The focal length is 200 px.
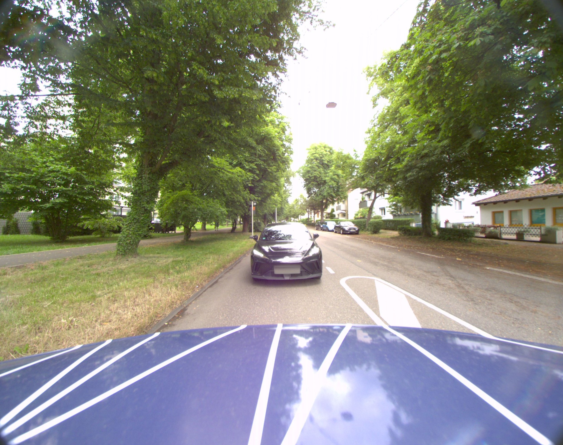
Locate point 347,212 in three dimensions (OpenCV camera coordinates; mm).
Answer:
(15218, -2373, 47467)

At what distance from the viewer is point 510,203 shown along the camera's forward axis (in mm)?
15224

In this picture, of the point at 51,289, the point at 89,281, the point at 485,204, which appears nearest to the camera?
the point at 51,289

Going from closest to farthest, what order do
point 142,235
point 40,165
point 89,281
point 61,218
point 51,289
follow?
point 51,289
point 89,281
point 142,235
point 40,165
point 61,218

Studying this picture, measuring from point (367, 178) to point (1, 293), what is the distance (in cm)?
1512

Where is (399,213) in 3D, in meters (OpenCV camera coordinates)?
(14.45, -1.07, 24.99)

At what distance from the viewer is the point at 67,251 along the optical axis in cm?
979

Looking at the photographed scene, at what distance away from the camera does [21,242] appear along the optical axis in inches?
517

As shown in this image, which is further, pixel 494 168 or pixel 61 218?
pixel 61 218

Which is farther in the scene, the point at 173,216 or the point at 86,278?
the point at 173,216

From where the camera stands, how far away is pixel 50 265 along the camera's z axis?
6.62 m

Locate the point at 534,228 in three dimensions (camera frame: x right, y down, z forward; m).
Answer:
(17.04, 0.37, 13.83)

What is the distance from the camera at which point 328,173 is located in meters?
37.3

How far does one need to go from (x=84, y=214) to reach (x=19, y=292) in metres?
14.2

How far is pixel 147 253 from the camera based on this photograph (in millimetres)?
8984

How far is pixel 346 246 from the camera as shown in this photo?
12.4 m

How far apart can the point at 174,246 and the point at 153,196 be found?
6308 millimetres

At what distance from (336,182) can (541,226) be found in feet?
78.5

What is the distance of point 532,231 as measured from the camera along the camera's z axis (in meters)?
14.0

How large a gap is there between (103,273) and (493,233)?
2078 centimetres

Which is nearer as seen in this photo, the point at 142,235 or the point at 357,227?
the point at 142,235

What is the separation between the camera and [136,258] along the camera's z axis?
6.72 metres

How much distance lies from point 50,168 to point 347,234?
22374 mm
